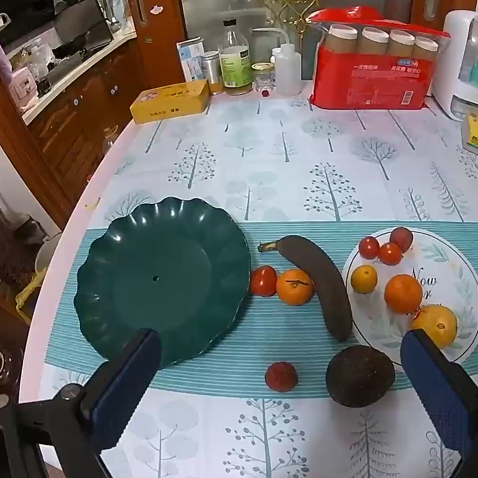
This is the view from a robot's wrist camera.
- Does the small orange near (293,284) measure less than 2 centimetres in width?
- No.
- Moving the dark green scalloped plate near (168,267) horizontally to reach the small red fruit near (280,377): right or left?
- Right.
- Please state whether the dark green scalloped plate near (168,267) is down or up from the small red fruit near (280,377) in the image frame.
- Up.
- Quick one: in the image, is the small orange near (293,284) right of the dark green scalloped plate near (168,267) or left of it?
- Right.
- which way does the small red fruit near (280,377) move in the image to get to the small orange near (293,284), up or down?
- Up.
